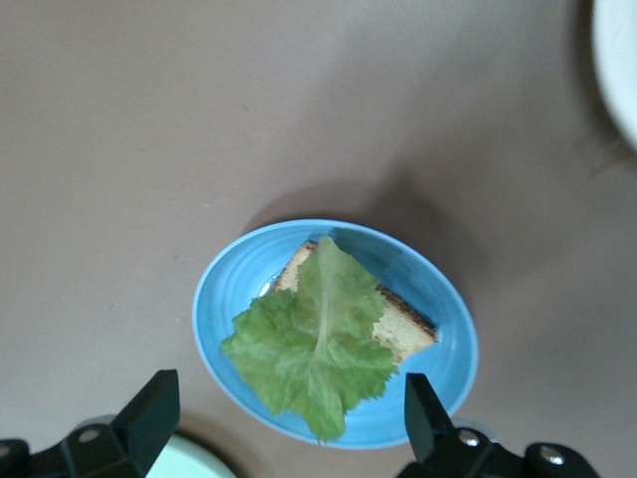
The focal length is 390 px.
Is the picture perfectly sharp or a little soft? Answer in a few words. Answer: A little soft
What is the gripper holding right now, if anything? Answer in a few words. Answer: Nothing, it's empty
closer one? the spot at 276,312 / the spot at 453,150 Answer: spot at 453,150
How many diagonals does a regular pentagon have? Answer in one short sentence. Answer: A regular pentagon has five diagonals.
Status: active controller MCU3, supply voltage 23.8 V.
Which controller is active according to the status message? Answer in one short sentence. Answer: The active controller is MCU3.
What's the range from the camera to the spot at 174,339 (centimeters)? A rough figure will do. Answer: 33
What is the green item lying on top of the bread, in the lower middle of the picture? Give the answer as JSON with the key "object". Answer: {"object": "lettuce leaf"}
Checking: how far is the blue plate at 224,289 from my camera right now (centimeters)? A rough figure will do. Answer: 28
From the viewpoint of this shot, is the green lettuce leaf at 314,344 under 10 centimetres away? True or false? Answer: false
